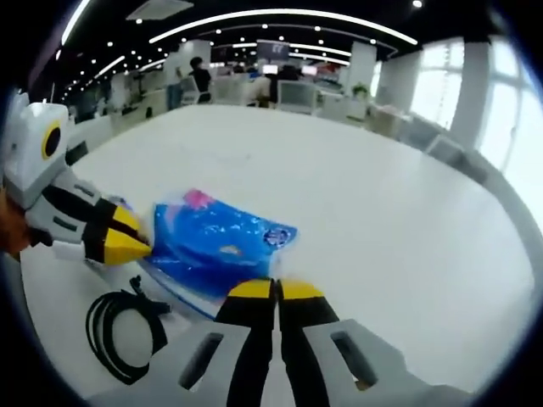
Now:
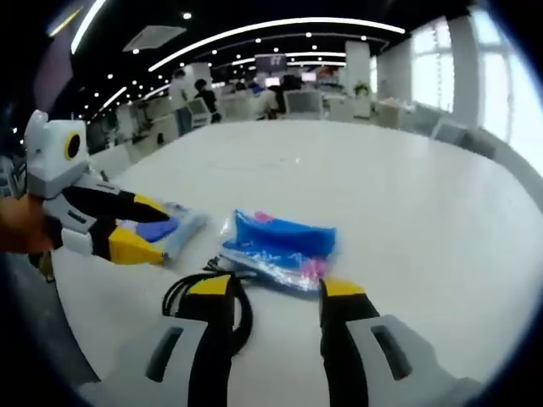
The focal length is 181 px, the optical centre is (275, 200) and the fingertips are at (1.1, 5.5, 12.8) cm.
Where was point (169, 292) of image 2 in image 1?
[93, 307]
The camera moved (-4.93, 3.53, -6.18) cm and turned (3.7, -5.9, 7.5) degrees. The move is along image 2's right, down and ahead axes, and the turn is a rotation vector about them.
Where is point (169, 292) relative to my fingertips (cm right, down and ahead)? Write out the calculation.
In image 1: (93, 307)
Lens distortion: too large to triangulate
Depth: about 17.2 cm
Right of the camera: about -13.0 cm
Down from the camera: about 11.4 cm
Offset = (right, down, depth) - fingertips = (-13.0, 11.4, 17.2) - (1.1, 5.5, 12.8) = (-14.1, 5.9, 4.4) cm
Between the fingers? no
